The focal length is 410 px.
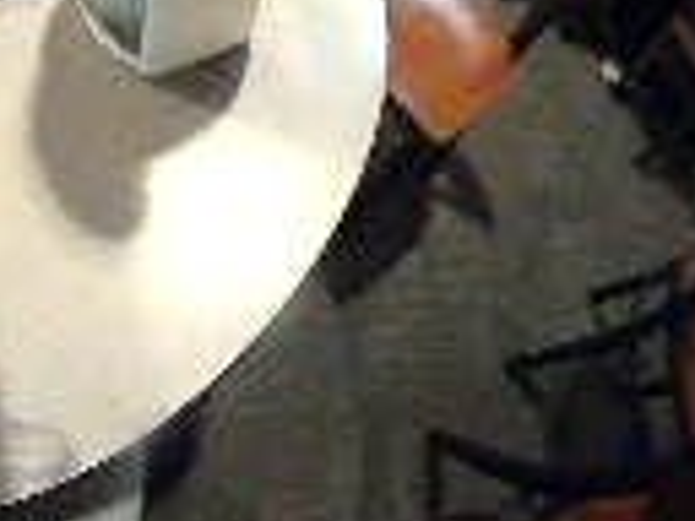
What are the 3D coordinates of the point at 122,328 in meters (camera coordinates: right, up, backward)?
(-0.076, -0.028, -0.132)

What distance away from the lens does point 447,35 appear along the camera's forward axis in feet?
2.297

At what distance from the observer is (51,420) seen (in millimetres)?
114

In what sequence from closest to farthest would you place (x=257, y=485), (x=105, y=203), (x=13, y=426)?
(x=13, y=426)
(x=105, y=203)
(x=257, y=485)

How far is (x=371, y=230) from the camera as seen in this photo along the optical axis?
105.5cm

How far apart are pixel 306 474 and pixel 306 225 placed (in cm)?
79.6

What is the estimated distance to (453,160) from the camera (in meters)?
1.233

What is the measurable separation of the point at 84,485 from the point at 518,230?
4.001ft

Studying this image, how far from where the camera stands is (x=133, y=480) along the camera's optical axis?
29.2 cm

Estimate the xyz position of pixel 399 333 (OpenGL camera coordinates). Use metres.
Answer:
(0.121, -0.166, -0.998)

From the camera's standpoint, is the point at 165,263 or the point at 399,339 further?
the point at 399,339

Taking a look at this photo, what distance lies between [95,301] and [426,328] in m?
0.950

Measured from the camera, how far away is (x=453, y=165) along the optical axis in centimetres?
122.4

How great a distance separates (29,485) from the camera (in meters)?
0.105

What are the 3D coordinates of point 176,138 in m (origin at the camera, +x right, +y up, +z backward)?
(-0.071, 0.051, -0.159)

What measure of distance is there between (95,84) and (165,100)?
0.119ft

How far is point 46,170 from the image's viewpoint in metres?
0.132

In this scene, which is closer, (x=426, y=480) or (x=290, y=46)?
(x=290, y=46)

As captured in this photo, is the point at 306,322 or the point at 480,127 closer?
the point at 306,322

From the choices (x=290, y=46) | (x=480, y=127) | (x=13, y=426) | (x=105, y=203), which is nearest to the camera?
(x=13, y=426)

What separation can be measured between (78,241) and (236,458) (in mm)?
770

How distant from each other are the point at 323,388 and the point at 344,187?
772 millimetres

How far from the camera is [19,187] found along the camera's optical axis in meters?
0.125
